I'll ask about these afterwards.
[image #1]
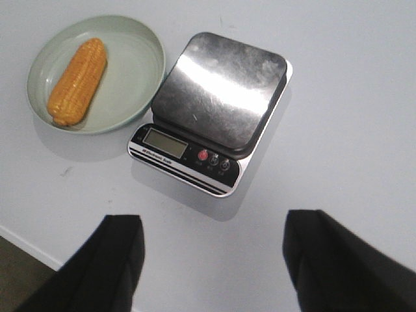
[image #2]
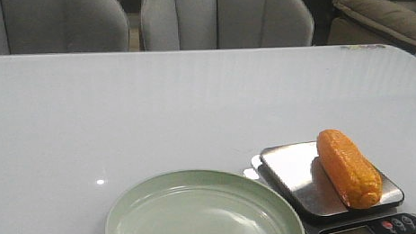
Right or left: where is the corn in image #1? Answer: Left
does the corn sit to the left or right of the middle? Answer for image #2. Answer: Right
